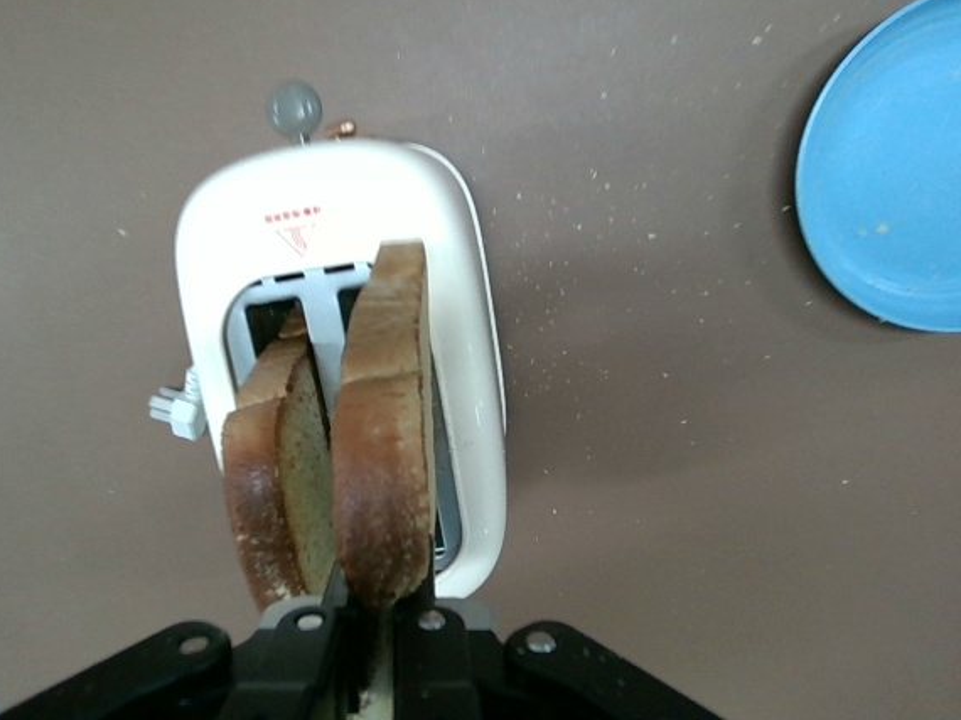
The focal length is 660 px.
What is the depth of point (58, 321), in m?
0.46
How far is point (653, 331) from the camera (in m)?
0.43
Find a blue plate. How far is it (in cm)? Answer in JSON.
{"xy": [880, 147], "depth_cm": 38.6}
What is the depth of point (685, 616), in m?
0.47
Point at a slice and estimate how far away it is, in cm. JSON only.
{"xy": [381, 420], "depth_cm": 12.8}
